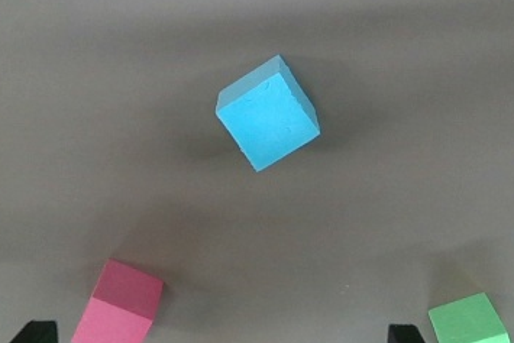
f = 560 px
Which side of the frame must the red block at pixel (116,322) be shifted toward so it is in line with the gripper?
right

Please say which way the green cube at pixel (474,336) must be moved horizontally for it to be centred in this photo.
left

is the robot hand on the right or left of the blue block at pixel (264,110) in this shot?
left

